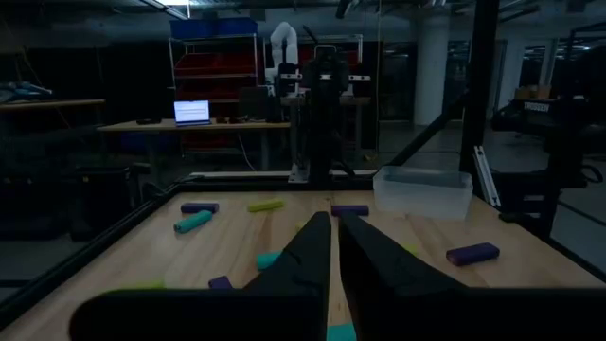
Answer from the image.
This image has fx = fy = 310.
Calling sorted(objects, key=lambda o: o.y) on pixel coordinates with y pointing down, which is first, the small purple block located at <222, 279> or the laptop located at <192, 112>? the laptop
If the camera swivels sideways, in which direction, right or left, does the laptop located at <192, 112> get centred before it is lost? left
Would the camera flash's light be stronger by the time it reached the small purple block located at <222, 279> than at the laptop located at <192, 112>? yes
